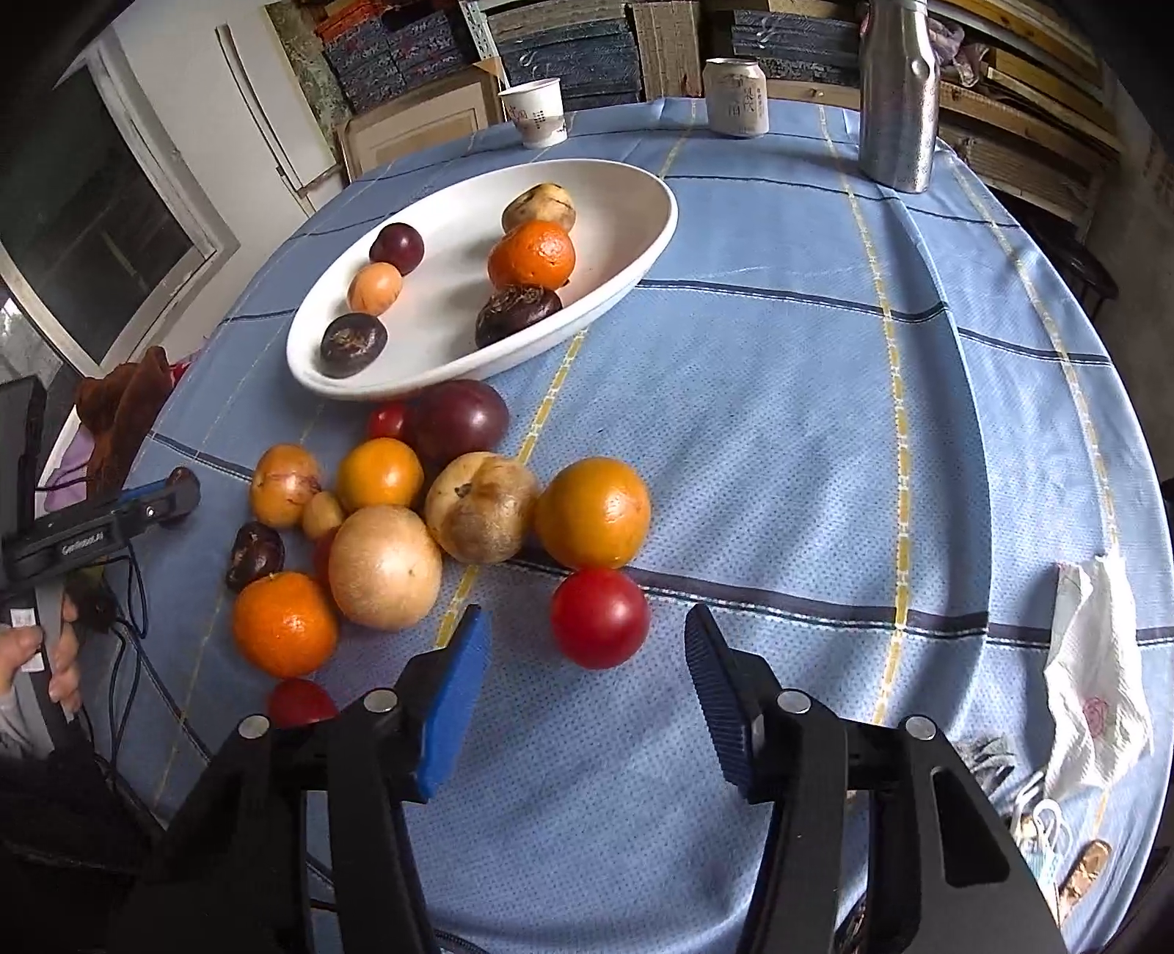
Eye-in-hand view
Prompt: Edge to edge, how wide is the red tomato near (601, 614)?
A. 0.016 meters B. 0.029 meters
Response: B.

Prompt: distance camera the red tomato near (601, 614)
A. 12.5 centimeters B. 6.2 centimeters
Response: A.

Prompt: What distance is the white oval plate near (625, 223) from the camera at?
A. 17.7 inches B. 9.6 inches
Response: B.

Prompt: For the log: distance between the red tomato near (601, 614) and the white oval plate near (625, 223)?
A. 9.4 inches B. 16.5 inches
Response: A.

